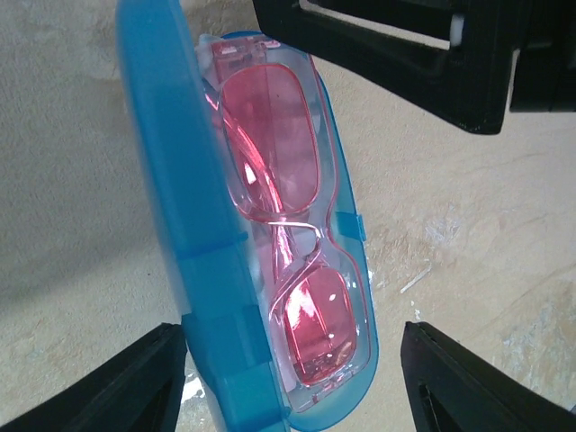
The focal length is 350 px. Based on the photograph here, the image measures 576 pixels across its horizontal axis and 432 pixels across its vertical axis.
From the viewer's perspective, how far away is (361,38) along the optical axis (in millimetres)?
97

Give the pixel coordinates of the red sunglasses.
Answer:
(271, 153)

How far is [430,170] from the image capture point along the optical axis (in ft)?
0.64

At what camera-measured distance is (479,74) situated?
0.08 meters

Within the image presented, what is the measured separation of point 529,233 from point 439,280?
87mm

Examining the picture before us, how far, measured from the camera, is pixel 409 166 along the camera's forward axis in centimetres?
18.9

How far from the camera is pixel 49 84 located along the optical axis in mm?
119

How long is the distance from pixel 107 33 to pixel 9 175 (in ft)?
0.20

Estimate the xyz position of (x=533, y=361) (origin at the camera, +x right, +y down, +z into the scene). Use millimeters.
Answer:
(175, 103, 249)

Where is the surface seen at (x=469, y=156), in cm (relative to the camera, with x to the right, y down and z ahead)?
(10.7, -3.6, 20.8)

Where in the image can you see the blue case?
(346, 271)

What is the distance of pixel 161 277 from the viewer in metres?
0.14

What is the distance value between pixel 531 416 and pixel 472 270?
0.18m

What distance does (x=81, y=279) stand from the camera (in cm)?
12.7

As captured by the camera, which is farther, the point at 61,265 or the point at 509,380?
the point at 61,265

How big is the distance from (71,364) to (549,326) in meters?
0.30

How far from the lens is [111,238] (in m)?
0.13

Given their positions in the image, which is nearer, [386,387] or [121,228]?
[121,228]

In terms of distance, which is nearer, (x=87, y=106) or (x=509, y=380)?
(x=509, y=380)
